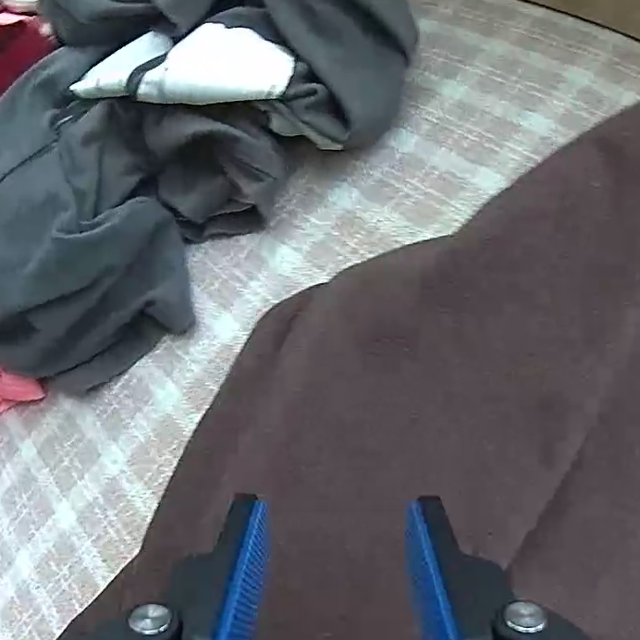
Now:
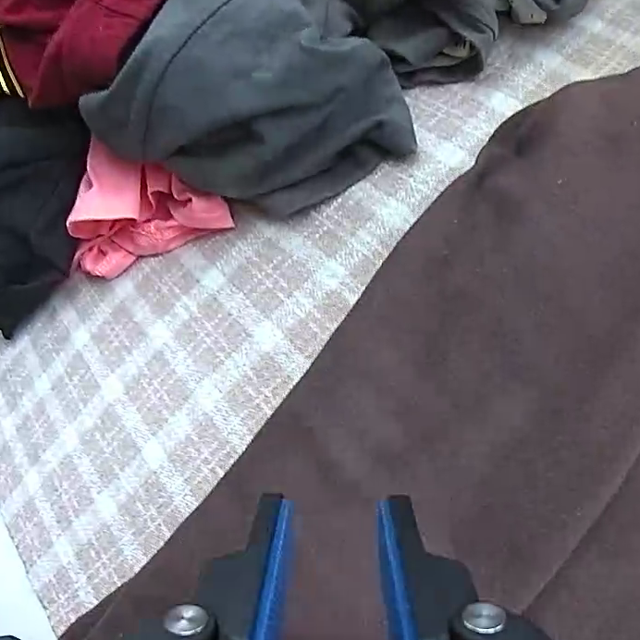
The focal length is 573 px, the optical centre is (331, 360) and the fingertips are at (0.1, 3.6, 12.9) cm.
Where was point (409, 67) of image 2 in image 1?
[193, 222]
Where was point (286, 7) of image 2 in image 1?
[48, 188]
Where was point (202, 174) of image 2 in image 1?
[0, 356]
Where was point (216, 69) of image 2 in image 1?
out of view
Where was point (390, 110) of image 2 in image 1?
[165, 283]
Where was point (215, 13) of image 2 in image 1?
out of view
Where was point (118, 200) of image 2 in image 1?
out of view
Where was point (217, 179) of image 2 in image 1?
[13, 362]
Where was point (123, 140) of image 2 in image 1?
out of view
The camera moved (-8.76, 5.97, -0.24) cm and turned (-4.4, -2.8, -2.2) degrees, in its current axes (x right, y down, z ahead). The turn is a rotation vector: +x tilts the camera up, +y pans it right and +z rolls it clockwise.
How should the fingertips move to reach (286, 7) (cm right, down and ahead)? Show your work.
In image 1: (48, 188)
Lens distortion: too large to triangulate
Depth ≈ 21.3 cm
Right of the camera ≈ -2.0 cm
Down from the camera ≈ -15.3 cm
Offset = (right, down, depth) - fingertips = (-2.0, -15.3, 21.3) - (0.1, 3.6, 12.9) = (-2.1, -18.9, 8.4) cm
If I closed now, would that point be between the fingertips? no
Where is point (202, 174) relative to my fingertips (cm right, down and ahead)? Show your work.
In image 1: (0, 356)
Lens distortion: too large to triangulate
Depth ≈ 24.7 cm
Right of the camera ≈ -5.9 cm
Down from the camera ≈ -8.5 cm
Offset = (right, down, depth) - fingertips = (-5.9, -8.5, 24.7) - (0.1, 3.6, 12.9) = (-6.0, -12.1, 11.8) cm
If I closed now, would that point be between the fingertips? no
